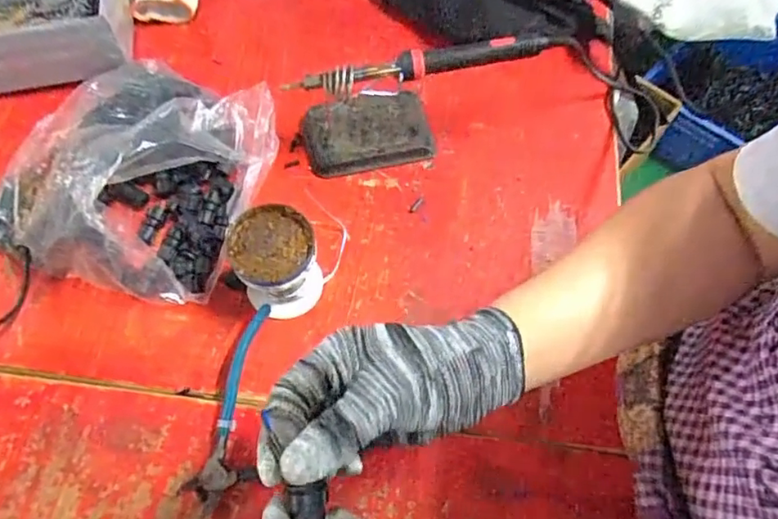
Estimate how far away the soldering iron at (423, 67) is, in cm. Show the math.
Edge pixels: (285, 90), (554, 37)
True size across the line of sight ≈ 23.8 cm
Size in pixels = √((554 − 285)² + (90 − 37)²) = 274 px
Focal length ≈ 560 px
Distance from the camera = focal length × true size ÷ size in pixels = 560 × 23.8 ÷ 274 = 48.6 cm
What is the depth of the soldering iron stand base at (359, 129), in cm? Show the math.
Edge pixels: (301, 143), (427, 120)
True size across the line of sight ≈ 12.6 cm
Size in pixels = √((427 − 301)² + (143 − 120)²) = 128 px
Distance from the camera = focal length × true size ÷ size in pixels = 560 × 12.6 ÷ 128 = 55.1 cm
